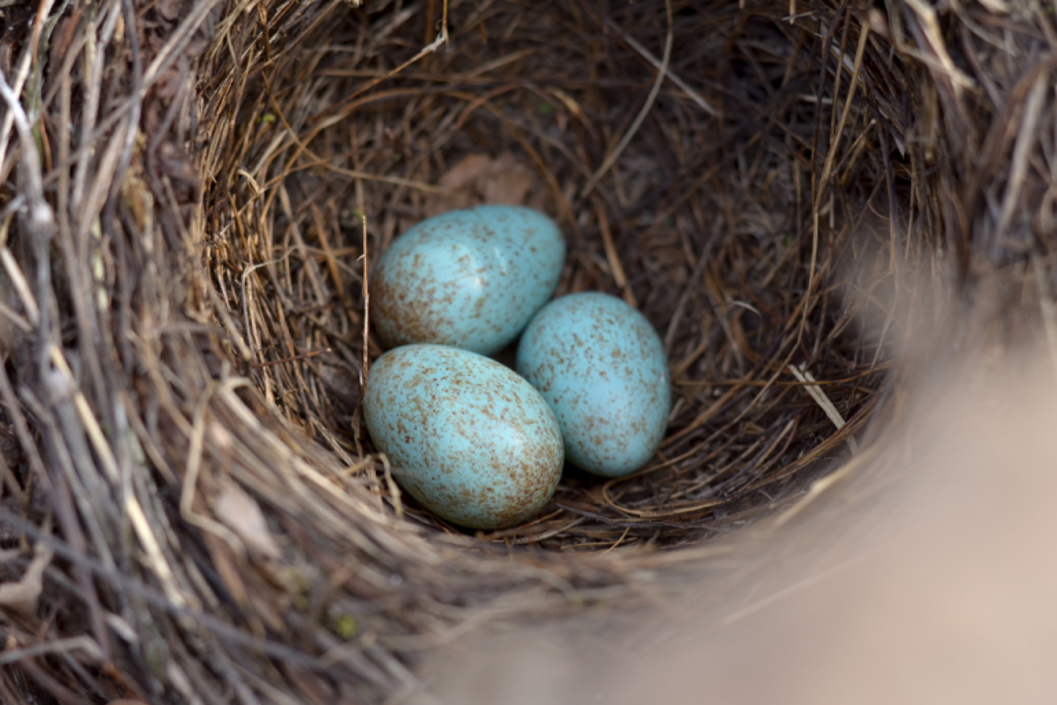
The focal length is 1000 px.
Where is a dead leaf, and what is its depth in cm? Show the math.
Position in the image: (482, 183)
Opposite edges: (425, 197), (534, 172)
Apparent size = √((534 - 425)² + (197 - 172)²) = 112 px
Actual size ≈ 1.9 cm
Depth = focal length · actual size / apparent size = 1000 · 1.9 / 112 = 17.0 cm
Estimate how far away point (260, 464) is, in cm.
10.8
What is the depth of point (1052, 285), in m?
0.11
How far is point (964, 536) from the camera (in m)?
0.11
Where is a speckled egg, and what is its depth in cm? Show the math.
Position in the image: (464, 434)
Opposite edges: (372, 365), (547, 500)
Apparent size = √((547 - 372)² + (500 - 365)²) = 221 px
Actual size ≈ 2.9 cm
Depth = focal length · actual size / apparent size = 1000 · 2.9 / 221 = 13.1 cm
